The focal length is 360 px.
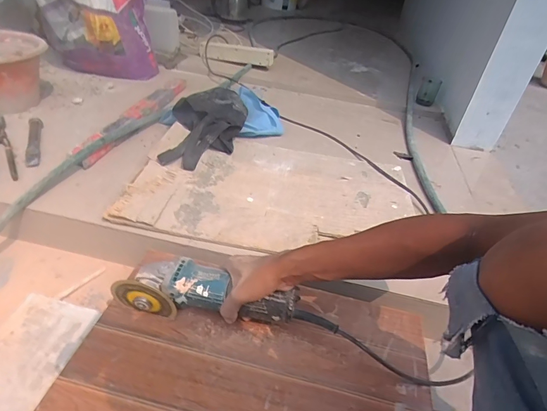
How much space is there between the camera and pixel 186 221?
696 millimetres

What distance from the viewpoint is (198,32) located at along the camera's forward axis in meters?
1.917

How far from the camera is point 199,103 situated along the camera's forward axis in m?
0.937

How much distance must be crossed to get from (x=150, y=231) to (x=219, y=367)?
288mm

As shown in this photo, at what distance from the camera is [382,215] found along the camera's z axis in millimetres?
787

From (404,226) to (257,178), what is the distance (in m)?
0.441

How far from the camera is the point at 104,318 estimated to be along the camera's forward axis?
548 mm

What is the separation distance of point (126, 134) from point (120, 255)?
35.7cm

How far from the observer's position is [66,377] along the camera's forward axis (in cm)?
47.4

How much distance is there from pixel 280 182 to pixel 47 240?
505mm

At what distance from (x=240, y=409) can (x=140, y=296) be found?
0.208 m

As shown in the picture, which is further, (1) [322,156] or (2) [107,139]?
(1) [322,156]

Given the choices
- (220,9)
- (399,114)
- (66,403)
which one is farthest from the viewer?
(220,9)

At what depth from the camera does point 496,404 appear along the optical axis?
265 millimetres

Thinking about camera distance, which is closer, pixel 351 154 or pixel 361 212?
pixel 361 212

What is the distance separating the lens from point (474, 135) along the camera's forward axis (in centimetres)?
111.3

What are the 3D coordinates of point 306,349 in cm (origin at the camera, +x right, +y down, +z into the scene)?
(4.9, 21.5, 54.0)

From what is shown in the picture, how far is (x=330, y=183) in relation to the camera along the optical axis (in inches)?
33.74

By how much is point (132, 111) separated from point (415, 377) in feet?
3.080

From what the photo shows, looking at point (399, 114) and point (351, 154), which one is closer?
point (351, 154)

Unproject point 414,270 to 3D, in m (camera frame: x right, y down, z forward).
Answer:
(0.181, 0.083, 0.462)

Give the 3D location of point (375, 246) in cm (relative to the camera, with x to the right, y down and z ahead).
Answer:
(13.1, 5.3, 46.6)

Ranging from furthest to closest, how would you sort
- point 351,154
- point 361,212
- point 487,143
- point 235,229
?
point 487,143 > point 351,154 > point 361,212 > point 235,229
